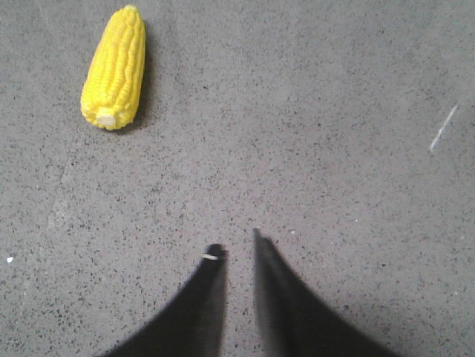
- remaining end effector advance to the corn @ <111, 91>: 9.1 inches
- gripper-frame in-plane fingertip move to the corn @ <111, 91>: left: 4.5 inches, then up: 0.9 inches
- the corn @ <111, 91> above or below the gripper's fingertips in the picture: above
